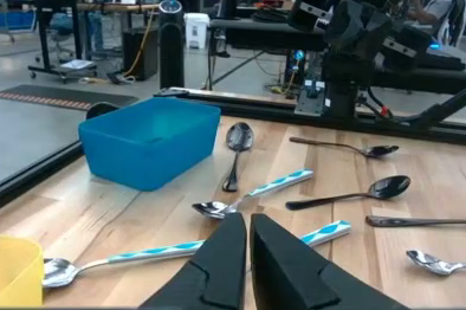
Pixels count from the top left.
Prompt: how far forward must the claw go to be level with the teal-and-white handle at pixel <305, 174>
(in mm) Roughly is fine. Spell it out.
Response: three hundred eighty millimetres

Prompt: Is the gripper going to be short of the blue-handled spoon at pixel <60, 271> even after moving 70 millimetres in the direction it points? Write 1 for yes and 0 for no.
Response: 1

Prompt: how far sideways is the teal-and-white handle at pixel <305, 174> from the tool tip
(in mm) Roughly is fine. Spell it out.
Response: one hundred thirteen millimetres right

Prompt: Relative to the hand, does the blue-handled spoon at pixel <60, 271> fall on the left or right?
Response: left

